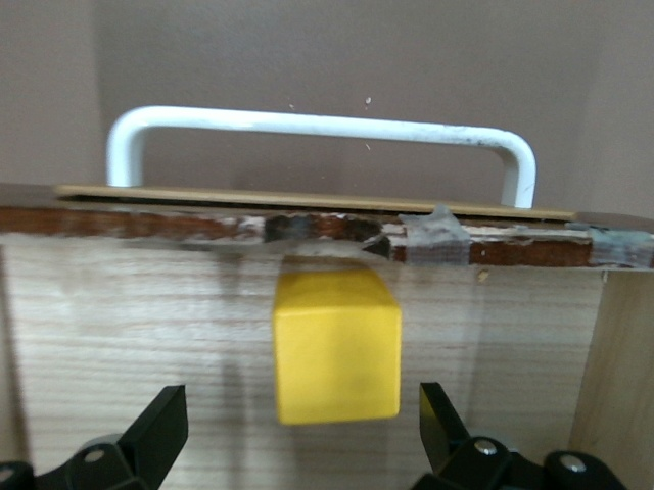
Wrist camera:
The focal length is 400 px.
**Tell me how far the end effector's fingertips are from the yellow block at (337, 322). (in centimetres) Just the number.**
4.1

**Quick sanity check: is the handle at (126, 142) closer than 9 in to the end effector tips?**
Yep

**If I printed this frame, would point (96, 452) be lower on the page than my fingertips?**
Yep

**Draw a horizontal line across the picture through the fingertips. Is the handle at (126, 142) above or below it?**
Above

